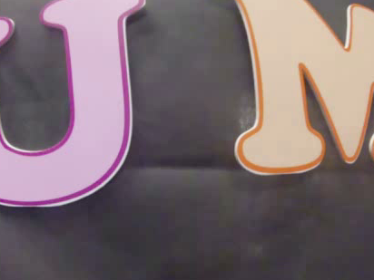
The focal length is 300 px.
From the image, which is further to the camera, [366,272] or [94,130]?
[366,272]

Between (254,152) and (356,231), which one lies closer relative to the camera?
(254,152)

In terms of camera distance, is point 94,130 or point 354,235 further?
point 354,235

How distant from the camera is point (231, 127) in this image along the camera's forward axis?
304mm

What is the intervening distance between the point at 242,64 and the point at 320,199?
0.188m

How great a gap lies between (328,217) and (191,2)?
31.8 cm

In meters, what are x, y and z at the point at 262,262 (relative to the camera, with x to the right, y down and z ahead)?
(0.094, 0.154, 0.309)

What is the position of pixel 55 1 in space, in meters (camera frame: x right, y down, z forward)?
(-0.137, -0.205, 0.299)

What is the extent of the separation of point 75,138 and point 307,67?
26.5cm

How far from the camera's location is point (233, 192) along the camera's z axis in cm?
30.8

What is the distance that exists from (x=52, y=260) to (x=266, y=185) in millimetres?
269

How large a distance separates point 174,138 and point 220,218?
0.356 feet

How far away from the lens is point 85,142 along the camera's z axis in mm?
294

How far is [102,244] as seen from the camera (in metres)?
0.301

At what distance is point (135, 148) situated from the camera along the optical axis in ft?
0.983

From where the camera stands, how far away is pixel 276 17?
306 mm

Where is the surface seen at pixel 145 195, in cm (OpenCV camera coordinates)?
(-4.3, 6.6, 30.2)

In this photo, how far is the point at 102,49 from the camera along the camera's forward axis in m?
0.293

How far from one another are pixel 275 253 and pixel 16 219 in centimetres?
31.4

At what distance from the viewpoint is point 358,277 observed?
12.66 inches

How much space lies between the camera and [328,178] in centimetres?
31.9
